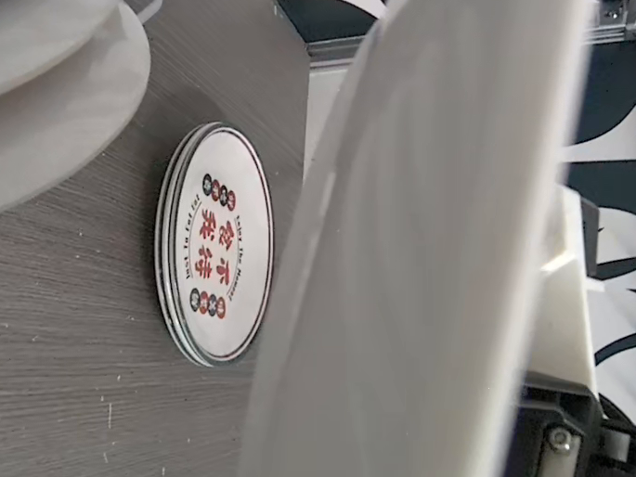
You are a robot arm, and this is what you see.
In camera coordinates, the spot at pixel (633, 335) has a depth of 77.3 cm.
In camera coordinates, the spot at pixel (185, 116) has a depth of 53.7 cm.
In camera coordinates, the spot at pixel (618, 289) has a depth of 78.6 cm.
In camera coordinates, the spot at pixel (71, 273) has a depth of 39.6 cm.
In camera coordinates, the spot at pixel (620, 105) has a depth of 82.2 cm.
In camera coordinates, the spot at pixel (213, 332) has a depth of 53.6 cm.
